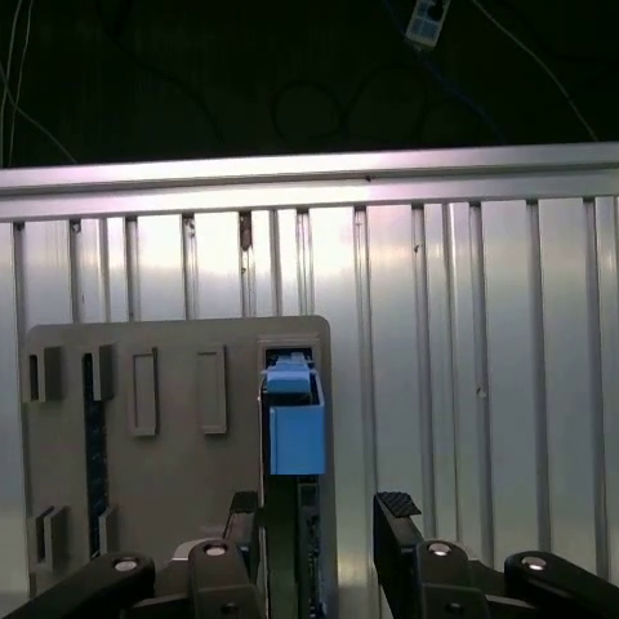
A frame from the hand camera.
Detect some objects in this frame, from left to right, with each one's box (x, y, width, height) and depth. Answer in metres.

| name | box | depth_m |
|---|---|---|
| gray plastic board | [22, 316, 308, 275] | 0.345 |
| blue plastic connector | [264, 353, 62, 123] | 0.193 |

